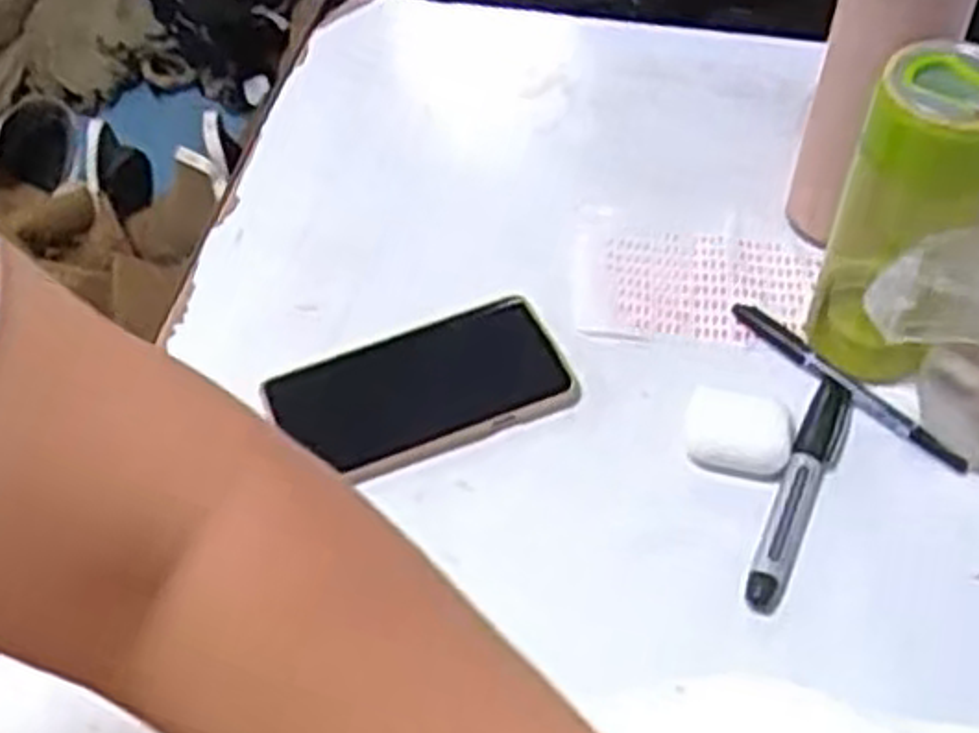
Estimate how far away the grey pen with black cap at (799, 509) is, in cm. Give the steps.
Edge pixels: (840, 385), (751, 610)
Real span parallel to the image plane ~ 12.1 cm
Apparent span = sqrt((840 - 751)**2 + (610 - 385)**2) = 242 px
Focal length ~ 1190 px
Distance = focal length * real span / apparent span = 1190 * 12.1 / 242 = 59.5 cm
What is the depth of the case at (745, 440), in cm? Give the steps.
Edge pixels: (683, 424), (792, 444)
Real span parallel to the image plane ~ 5.7 cm
Apparent span = sqrt((792 - 683)**2 + (444 - 424)**2) = 111 px
Distance = focal length * real span / apparent span = 1190 * 5.7 / 111 = 61.1 cm
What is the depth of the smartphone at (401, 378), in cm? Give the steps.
Edge pixels: (292, 439), (557, 346)
Real span parallel to the image plane ~ 15.3 cm
Apparent span = sqrt((557 - 292)**2 + (439 - 346)**2) = 281 px
Distance = focal length * real span / apparent span = 1190 * 15.3 / 281 = 64.8 cm
